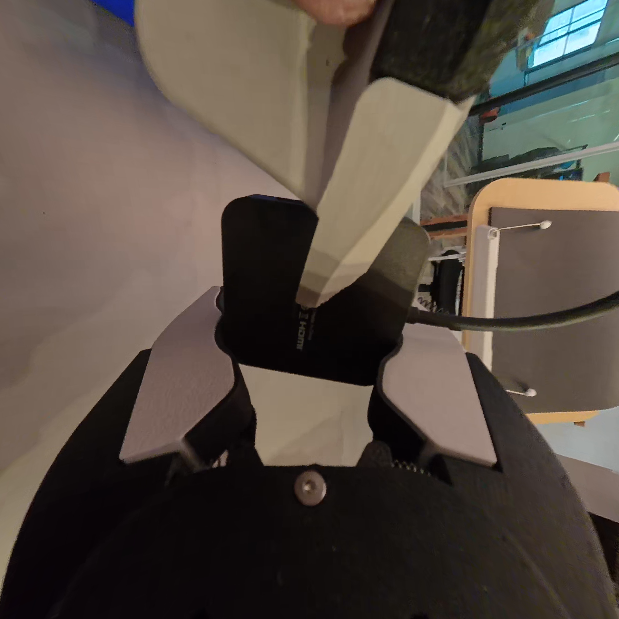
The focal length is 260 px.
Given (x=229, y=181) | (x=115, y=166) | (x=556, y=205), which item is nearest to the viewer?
(x=115, y=166)

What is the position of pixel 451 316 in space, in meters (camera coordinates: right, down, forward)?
(0.049, 0.002, 0.090)

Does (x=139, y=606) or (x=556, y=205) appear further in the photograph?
(x=556, y=205)

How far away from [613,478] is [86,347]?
794.2cm

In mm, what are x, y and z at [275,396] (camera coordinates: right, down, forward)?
(-37, 96, 288)

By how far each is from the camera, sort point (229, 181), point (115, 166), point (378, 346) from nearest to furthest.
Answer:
point (378, 346) < point (115, 166) < point (229, 181)

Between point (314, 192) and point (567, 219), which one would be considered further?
point (567, 219)

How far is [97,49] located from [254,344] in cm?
20.9

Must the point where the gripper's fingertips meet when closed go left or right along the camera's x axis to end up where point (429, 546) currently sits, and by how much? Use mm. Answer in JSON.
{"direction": "right", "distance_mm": 19}

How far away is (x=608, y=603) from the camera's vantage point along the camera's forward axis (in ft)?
0.13

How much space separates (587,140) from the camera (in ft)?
13.48

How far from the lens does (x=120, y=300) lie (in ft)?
0.56

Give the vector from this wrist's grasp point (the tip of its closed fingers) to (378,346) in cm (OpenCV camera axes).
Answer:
(2.4, 2.3, -5.3)

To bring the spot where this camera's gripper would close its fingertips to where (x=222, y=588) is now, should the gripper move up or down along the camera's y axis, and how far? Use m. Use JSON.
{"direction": "down", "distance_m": 0.051}

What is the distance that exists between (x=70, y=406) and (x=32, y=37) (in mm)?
199

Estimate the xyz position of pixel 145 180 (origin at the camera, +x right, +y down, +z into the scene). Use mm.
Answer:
(-113, -89, 179)

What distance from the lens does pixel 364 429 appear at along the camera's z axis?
47.1 centimetres

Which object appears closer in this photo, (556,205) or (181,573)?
(181,573)

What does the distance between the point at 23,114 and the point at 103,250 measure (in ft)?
0.24

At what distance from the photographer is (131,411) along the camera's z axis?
66mm

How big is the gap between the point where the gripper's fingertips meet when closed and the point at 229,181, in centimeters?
15.3

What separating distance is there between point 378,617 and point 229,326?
2.96 inches

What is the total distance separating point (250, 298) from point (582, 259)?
49.1 centimetres

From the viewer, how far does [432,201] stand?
3275 millimetres

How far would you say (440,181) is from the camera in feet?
11.73

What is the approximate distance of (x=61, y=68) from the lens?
0.14 m

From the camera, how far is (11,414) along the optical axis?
0.14 meters
